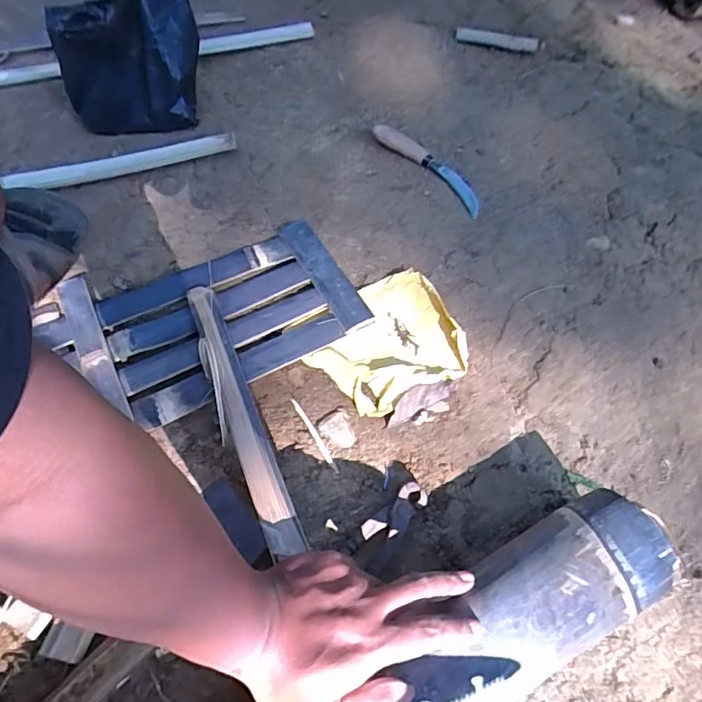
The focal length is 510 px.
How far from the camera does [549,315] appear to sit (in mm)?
601

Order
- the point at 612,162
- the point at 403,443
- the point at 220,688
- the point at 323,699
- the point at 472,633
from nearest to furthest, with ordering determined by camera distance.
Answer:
1. the point at 323,699
2. the point at 472,633
3. the point at 220,688
4. the point at 403,443
5. the point at 612,162

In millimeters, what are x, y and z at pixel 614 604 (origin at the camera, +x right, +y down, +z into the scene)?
(193, 185, 376)

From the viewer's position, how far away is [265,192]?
71.6 cm

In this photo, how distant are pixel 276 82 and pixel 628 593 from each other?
82.4 cm

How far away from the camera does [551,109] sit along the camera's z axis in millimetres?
814

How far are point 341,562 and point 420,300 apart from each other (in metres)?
0.33

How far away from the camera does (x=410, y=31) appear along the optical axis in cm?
88.1

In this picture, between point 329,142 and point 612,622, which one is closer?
point 612,622

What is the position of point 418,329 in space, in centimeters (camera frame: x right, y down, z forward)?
(7.9, -2.6, 60.2)

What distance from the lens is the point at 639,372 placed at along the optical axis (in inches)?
22.23

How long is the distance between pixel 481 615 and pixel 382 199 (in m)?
0.51

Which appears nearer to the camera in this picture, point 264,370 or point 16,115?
point 264,370

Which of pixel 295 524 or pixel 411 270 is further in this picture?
pixel 411 270

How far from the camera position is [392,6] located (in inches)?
36.31

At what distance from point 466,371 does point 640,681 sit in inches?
12.07

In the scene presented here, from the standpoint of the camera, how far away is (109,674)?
0.41 metres

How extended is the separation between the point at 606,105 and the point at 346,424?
696 mm

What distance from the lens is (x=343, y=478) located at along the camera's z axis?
511 millimetres

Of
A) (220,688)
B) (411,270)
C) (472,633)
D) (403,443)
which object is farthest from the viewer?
(411,270)

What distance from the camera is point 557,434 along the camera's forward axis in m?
0.53

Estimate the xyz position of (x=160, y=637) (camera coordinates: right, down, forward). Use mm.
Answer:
(-99, 149, 267)

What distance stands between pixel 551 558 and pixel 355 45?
2.759 feet
